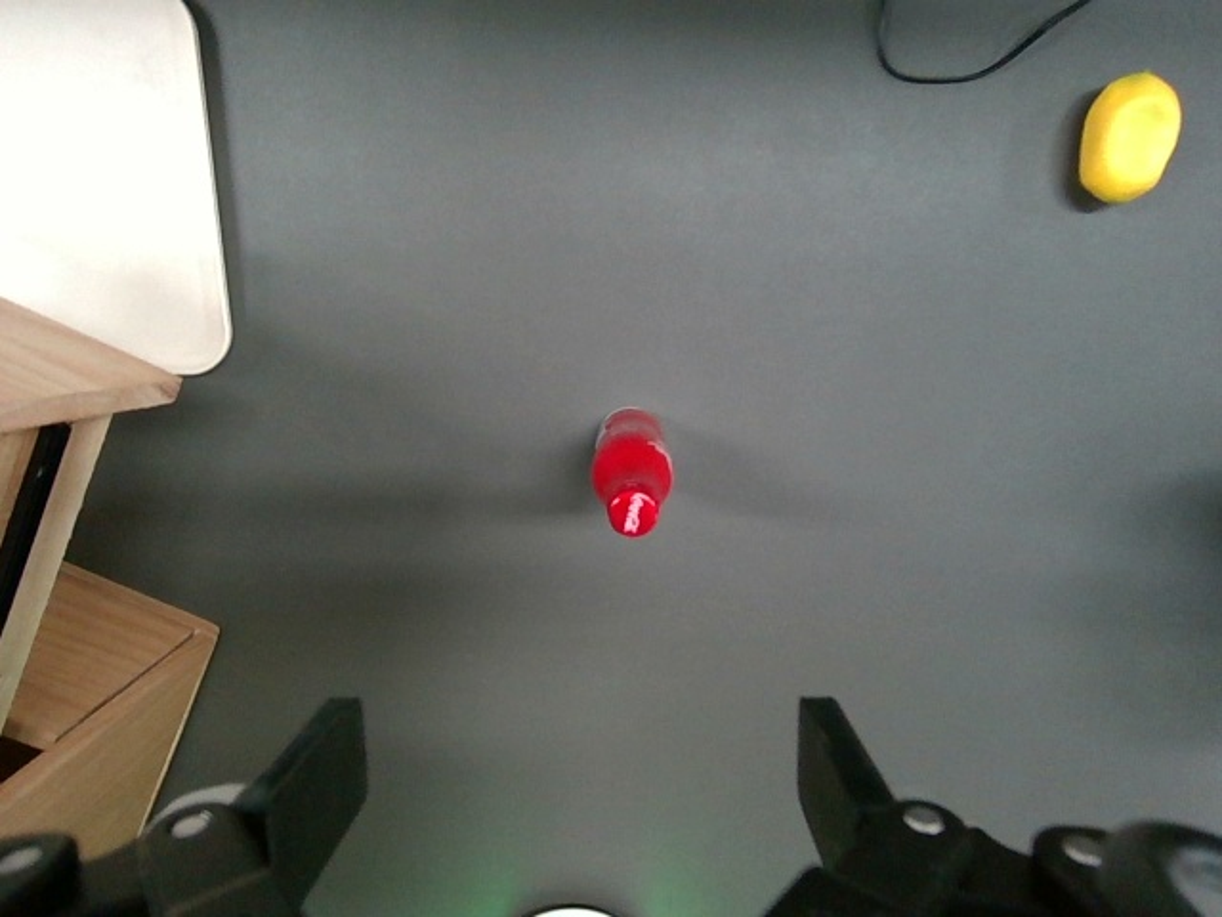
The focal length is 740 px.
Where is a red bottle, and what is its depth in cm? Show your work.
Position in the image: (631, 472)
Opposite edges: (590, 472), (673, 472)
Size in pixels = 673 - 590 = 83 px
Real size ≈ 5.2 cm
Distance from the camera = focal length · real size / size in pixels = 740 · 5.2 / 83 = 46.4 cm
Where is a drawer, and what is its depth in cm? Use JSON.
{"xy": [79, 371], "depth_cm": 35.5}
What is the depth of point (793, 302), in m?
0.558
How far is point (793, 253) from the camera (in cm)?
55.0
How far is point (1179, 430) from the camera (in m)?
0.585
